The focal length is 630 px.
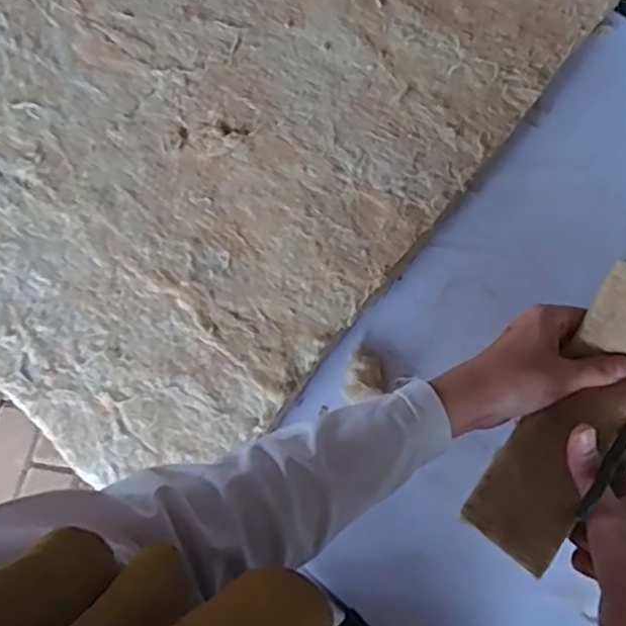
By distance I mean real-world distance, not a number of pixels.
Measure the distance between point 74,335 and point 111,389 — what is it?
0.060 meters

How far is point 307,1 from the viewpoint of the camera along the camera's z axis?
0.616 meters

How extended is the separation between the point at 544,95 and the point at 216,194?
1.098ft

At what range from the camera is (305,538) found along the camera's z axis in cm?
38.6

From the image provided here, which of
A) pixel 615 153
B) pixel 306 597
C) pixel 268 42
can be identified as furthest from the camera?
pixel 268 42

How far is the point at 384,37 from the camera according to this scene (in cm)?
59.0

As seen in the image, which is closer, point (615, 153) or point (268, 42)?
point (615, 153)

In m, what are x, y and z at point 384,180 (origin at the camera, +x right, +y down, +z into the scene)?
(0.068, -0.124, 0.559)

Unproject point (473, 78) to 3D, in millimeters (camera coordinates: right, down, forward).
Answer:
(156, -229, 565)

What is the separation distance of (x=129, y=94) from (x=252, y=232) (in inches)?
7.90

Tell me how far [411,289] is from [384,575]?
0.229m

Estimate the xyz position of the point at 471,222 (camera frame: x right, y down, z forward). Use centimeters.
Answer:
(15.2, -8.7, 57.1)

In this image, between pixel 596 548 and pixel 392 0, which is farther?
pixel 392 0

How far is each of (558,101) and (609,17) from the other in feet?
0.368

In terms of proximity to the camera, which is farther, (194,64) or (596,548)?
(194,64)

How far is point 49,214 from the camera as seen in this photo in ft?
1.978

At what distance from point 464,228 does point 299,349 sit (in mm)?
188

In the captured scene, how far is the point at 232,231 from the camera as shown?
1.888 feet

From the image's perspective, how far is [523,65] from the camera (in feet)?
1.832

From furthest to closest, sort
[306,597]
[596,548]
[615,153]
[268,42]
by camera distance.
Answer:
1. [268,42]
2. [615,153]
3. [596,548]
4. [306,597]

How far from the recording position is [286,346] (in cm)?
54.4

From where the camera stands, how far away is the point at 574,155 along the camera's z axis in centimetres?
56.5

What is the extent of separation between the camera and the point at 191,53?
0.624 m
